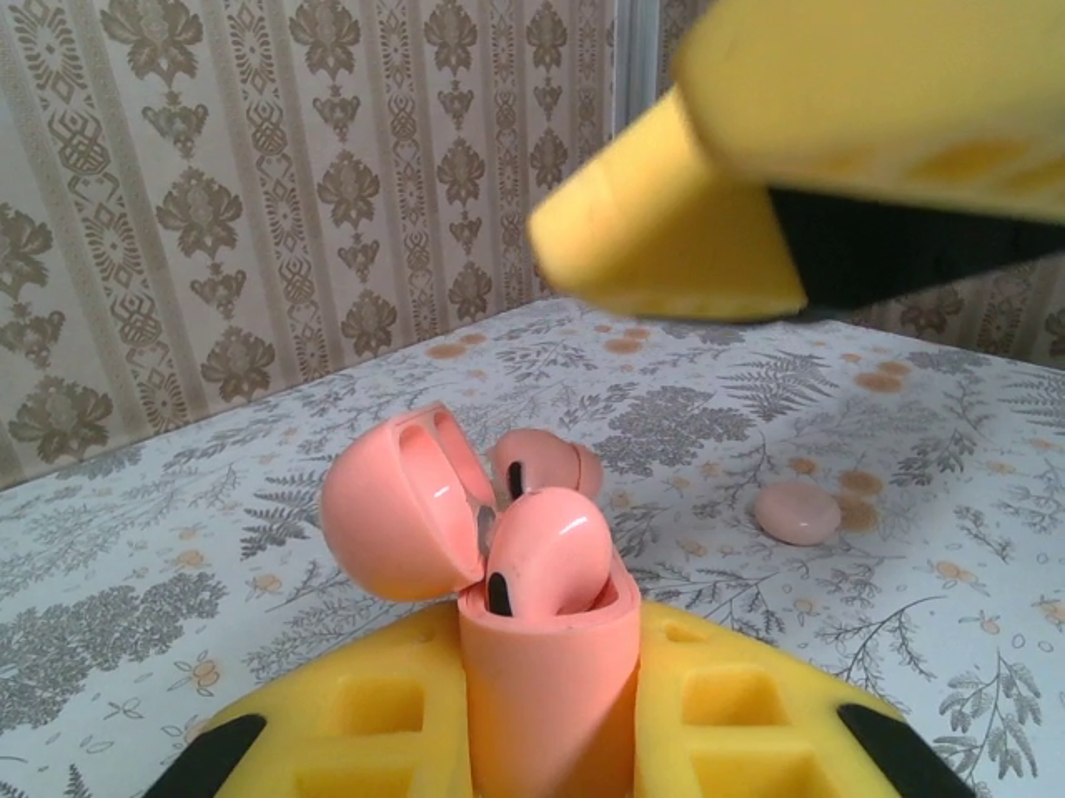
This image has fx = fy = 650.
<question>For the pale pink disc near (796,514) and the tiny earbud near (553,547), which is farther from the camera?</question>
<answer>pale pink disc</answer>
